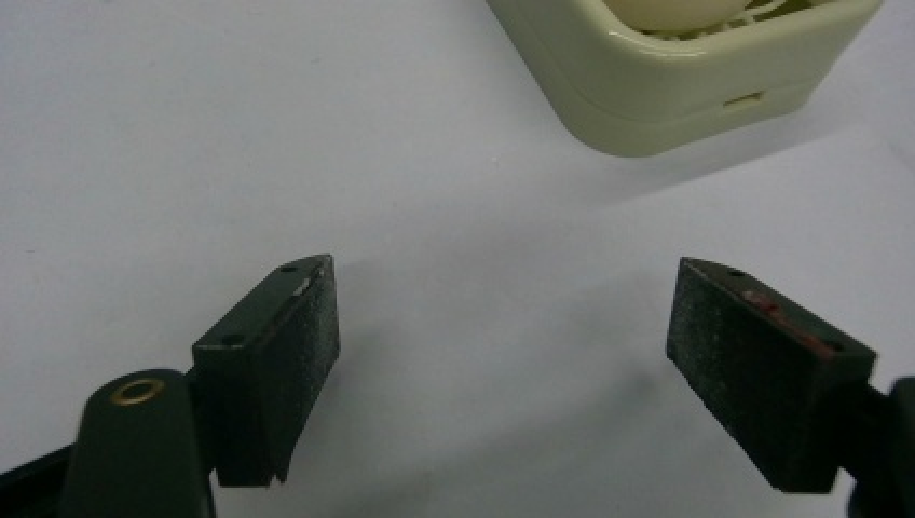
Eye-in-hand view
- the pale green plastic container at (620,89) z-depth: 119 mm.
